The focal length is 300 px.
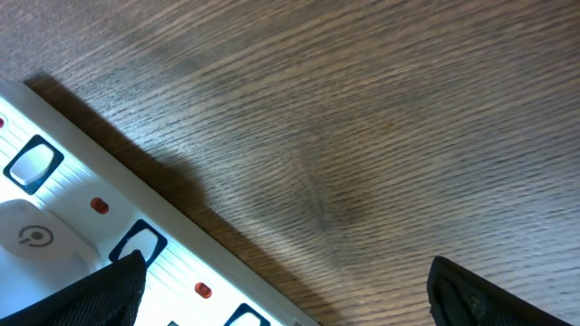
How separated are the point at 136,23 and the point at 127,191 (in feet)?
0.231

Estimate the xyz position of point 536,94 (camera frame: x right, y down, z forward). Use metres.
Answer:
(0.090, -0.024, 0.105)

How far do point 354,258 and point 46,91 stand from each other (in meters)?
0.159

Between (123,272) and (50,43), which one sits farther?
(50,43)

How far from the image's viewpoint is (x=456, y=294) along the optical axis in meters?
0.079

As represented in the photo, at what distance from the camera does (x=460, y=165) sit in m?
0.114

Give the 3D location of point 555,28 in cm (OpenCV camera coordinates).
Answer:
(9.2, -4.6, 10.0)

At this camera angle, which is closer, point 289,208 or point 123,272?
point 123,272

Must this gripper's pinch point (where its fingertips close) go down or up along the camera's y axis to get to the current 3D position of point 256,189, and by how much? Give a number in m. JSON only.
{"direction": "up", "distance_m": 0.023}

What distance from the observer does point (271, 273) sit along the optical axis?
0.136 meters

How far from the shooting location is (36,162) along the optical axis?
0.116 m

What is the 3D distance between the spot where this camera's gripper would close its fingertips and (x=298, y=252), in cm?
3.7

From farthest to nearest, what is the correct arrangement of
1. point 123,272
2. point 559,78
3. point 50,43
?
point 50,43 > point 559,78 > point 123,272

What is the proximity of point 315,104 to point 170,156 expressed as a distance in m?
0.068

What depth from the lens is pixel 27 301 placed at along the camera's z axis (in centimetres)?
8.8

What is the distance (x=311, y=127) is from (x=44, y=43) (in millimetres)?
125

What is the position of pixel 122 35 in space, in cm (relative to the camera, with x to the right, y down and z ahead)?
(-7.0, -5.4, 12.4)

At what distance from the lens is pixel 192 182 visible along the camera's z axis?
5.21 inches

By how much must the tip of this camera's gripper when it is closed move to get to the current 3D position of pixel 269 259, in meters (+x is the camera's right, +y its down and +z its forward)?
(-0.008, 0.010, 0.040)

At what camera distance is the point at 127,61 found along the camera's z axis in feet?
0.413

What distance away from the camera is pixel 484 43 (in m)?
0.104

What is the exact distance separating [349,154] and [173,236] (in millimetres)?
79

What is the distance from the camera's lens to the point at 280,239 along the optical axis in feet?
0.432

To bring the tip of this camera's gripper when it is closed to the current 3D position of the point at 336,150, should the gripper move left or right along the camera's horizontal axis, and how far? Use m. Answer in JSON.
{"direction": "right", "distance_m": 0.020}

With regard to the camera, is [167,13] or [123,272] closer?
[123,272]

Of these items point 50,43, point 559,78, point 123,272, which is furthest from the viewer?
point 50,43

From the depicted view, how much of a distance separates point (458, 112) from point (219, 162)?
0.320 feet
